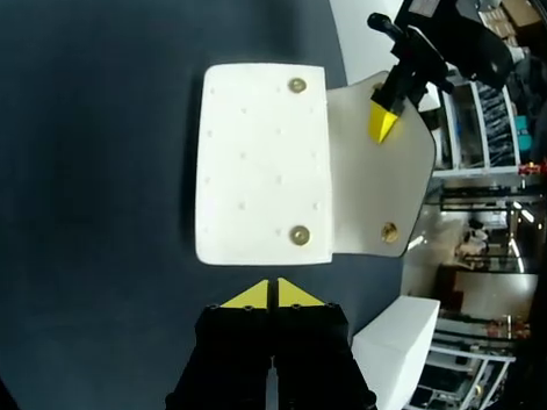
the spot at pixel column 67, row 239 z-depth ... 6.7 in
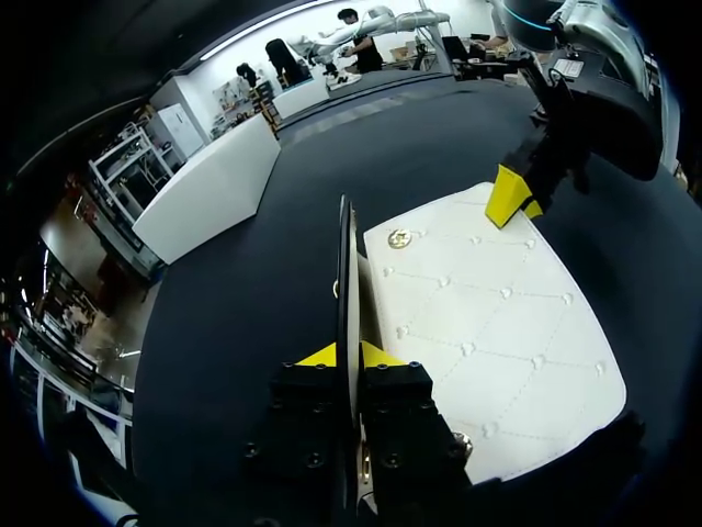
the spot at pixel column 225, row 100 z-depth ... 142.1 in
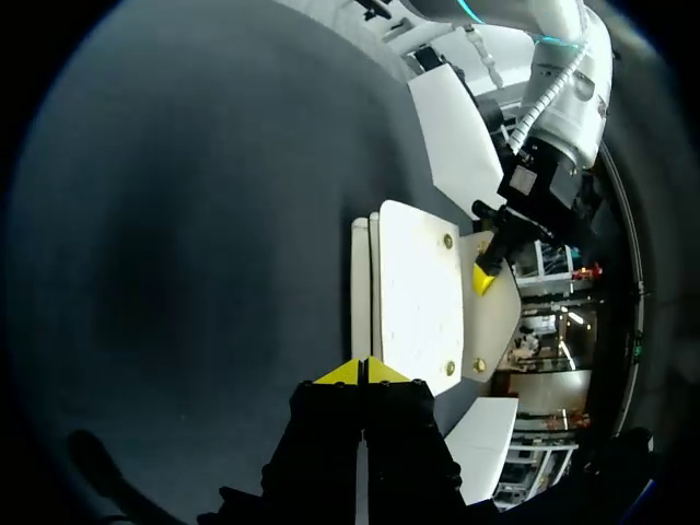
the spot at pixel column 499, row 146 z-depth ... 106.5 in
